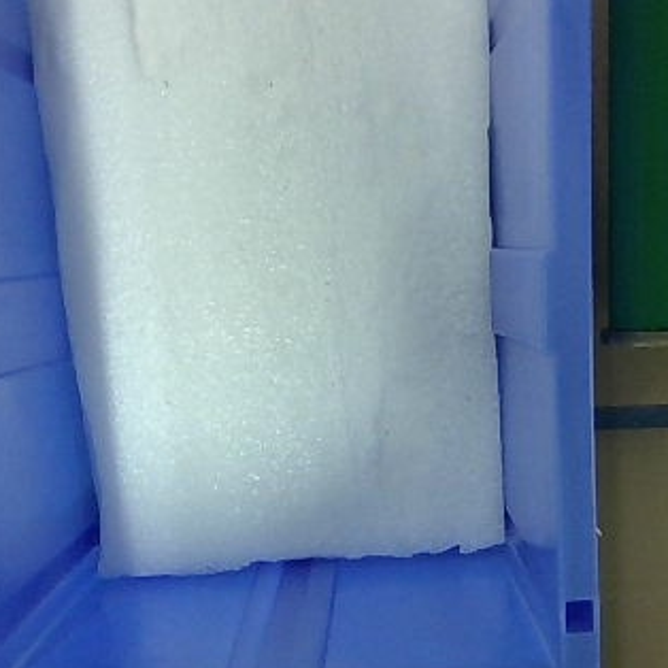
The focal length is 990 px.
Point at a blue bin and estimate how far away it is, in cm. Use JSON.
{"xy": [52, 649], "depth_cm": 35.2}
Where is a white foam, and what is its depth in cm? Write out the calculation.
Position in the image: (264, 96)
Endpoints: (61, 252), (491, 238)
Apparent size = √((491 − 61)² + (252 − 238)²) = 430 px
Physical size ≈ 16.7 cm
Distance = focal length × physical size / apparent size = 990 × 16.7 / 430 = 38.4 cm
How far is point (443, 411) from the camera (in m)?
0.399
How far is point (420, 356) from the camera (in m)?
0.395
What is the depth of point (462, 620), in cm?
35.5
